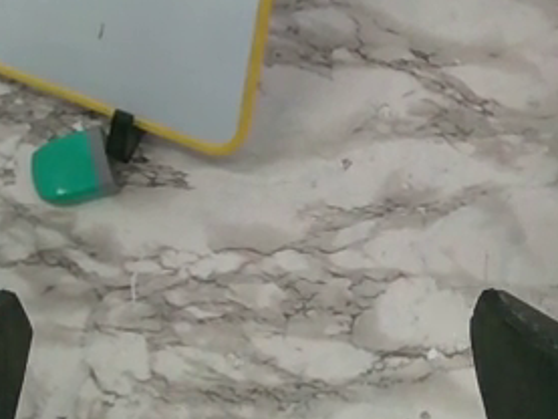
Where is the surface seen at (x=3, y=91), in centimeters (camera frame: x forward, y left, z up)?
(55.8, 19.6, 8.4)

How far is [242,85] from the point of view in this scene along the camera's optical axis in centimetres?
46.4

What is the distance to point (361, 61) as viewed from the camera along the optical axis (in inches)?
21.29

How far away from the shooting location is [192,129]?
0.494 m

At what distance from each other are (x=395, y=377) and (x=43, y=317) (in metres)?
0.229

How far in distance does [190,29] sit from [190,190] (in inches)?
4.53

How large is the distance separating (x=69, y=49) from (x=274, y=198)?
16.2cm

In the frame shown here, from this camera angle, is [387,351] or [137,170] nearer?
[387,351]

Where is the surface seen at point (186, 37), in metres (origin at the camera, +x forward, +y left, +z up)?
(0.462, 0.054, 0.101)

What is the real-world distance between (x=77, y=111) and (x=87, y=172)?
5.9 centimetres

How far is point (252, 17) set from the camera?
439mm

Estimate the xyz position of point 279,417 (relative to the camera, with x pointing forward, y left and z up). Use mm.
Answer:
(485, 0, -128)

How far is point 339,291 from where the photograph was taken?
0.502 m

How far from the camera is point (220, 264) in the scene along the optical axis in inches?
20.17

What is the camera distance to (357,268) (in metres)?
0.504

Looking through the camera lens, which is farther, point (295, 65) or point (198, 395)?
point (295, 65)

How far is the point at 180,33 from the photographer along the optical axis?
1.515 ft

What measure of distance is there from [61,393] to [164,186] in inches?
5.86

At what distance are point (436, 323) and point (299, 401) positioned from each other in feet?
0.321

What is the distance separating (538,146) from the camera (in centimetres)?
51.5

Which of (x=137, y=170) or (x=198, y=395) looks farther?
(x=137, y=170)
